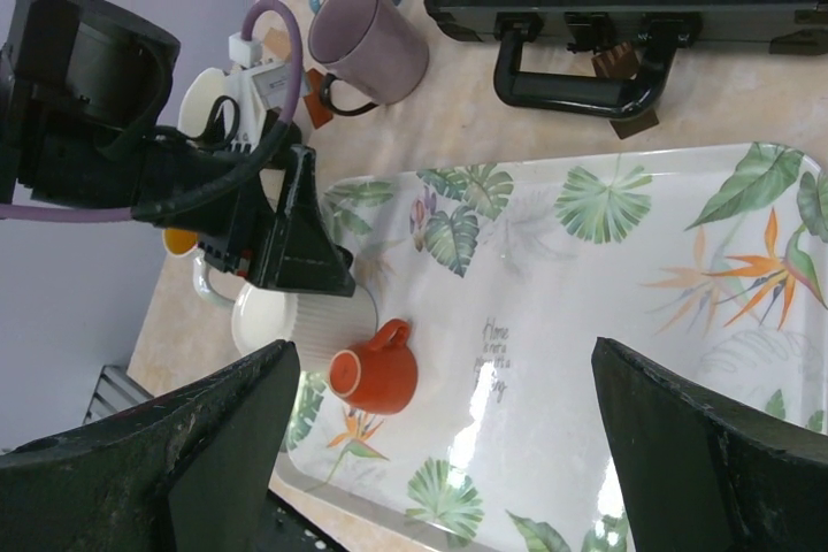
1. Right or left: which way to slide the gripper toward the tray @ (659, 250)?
right
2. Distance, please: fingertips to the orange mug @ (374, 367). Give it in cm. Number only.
26.2
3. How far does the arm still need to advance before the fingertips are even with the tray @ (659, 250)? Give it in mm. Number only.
156
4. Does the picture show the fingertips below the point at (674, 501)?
no
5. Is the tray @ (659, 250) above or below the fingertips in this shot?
above
